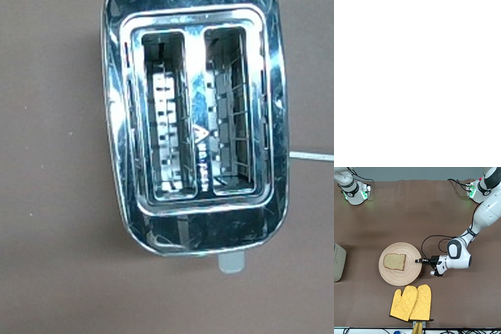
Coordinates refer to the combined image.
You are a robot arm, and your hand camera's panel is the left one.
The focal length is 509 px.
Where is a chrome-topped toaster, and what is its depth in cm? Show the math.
Location: (195, 106)
Opposite edges: (106, 116), (285, 100)
Apparent size = sqrt((285 - 106)**2 + (116 - 100)**2) = 180 px
Actual size ~ 15.4 cm
Depth = focal length * actual size / apparent size = 509 * 15.4 / 180 = 43.5 cm
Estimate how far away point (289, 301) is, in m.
0.657
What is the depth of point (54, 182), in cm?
61.6
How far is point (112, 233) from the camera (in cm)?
63.0
